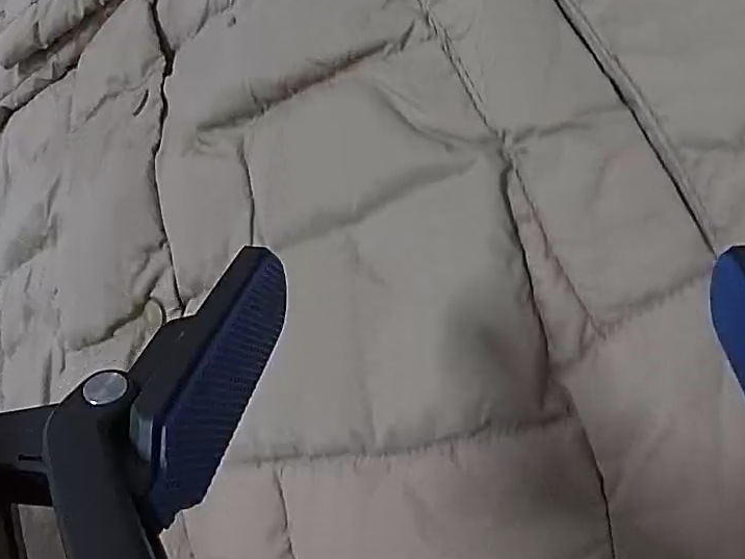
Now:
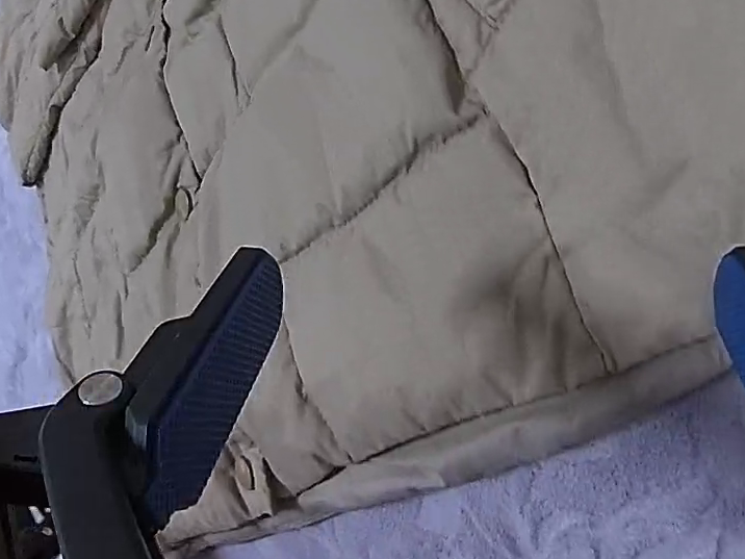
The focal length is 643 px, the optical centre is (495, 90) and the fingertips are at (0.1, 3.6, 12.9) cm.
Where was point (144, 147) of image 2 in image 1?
[118, 240]
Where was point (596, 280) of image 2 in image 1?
out of view
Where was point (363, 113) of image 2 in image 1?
[423, 355]
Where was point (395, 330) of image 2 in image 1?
out of view
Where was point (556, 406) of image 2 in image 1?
out of view
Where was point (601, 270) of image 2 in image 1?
out of view
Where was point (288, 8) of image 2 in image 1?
[344, 193]
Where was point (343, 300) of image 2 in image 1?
[368, 528]
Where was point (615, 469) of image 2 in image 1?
out of view
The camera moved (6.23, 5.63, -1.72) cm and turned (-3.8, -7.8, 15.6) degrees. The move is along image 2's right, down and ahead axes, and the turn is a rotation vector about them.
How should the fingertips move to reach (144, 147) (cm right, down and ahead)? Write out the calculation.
Same point in image 1: (118, 240)
Lens distortion: large, but it has little effect on this depth
With the camera's turn undone = (118, 240) rotated by (3.8, 7.8, -15.6) degrees = (275, 265)
Shift in x = 275 - 144 = 131 px
Pixels from centre = 275 - 495 = -220 px
Depth = (focal length × move right - pixels from centre × move ahead) / shift = (643 × 6.23 - (-220) × (-1.72)) / 131 = (4005.89 - 378.4) / 131 = 3627.49 / 131 = 27.7 cm
Right of the camera ≈ -17.0 cm
Down from the camera ≈ 2.8 cm
From the fingertips = (right, down, depth) - fingertips = (-17.0, 2.8, 27.7) - (0.1, 3.6, 12.9) = (-17.1, -0.8, 14.8) cm
Between the fingers? no
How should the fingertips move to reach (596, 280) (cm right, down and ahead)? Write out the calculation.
Same point in image 1: out of view, so can't triangulate
Depth by eye ≈ 13.6 cm
Right of the camera ≈ 2.2 cm
Down from the camera ≈ 4.2 cm
From the fingertips = (right, down, depth) - fingertips = (2.2, 4.2, 13.6) - (0.1, 3.6, 12.9) = (2.1, 0.6, 0.7) cm
Between the fingers? maybe
